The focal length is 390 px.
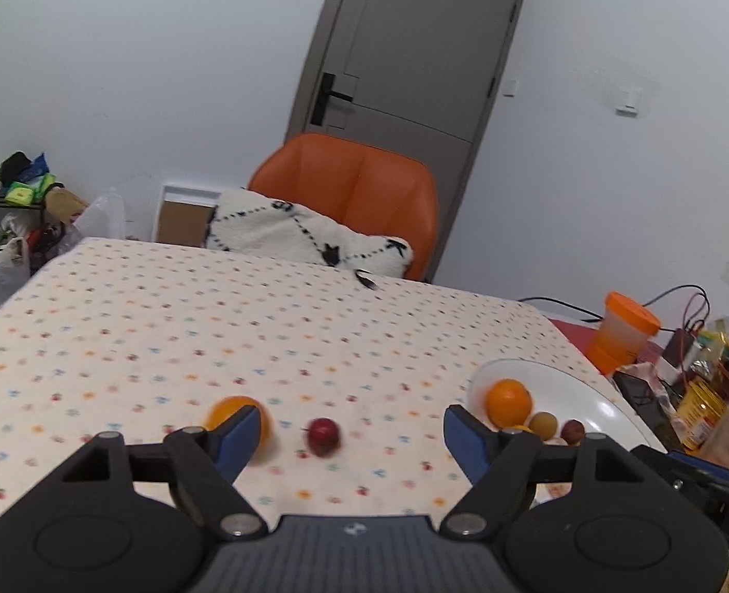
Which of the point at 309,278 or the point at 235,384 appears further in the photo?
the point at 309,278

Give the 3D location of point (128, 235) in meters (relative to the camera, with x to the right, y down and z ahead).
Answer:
(-0.936, -0.258, 1.314)

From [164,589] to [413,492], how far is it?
0.217 m

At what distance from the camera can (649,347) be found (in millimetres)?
680

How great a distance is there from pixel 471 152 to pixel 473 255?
523mm

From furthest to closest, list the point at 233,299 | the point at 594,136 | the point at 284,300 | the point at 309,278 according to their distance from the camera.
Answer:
the point at 594,136 → the point at 309,278 → the point at 284,300 → the point at 233,299

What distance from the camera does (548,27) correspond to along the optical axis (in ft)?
4.045

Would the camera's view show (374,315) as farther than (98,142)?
No

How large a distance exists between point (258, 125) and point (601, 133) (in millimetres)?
1322

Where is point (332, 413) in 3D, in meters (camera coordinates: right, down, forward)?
(-0.024, 0.087, 0.276)

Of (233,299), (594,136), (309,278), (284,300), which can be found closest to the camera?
(233,299)

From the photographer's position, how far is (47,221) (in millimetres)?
1233

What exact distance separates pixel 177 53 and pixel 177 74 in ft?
0.336

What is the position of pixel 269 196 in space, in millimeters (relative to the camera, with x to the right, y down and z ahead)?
(-229, -243, 893)

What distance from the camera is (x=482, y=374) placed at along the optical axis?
31.0 centimetres

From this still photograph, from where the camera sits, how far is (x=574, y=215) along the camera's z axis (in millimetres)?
1138

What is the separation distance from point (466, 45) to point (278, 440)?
1852mm

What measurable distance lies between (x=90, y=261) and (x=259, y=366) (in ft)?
0.852

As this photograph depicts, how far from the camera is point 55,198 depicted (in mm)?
1177

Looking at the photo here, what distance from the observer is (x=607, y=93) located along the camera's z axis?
97.3 centimetres

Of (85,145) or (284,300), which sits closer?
(284,300)

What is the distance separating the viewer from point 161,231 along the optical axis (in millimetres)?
1469

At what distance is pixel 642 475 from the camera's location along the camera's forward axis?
0.066 m
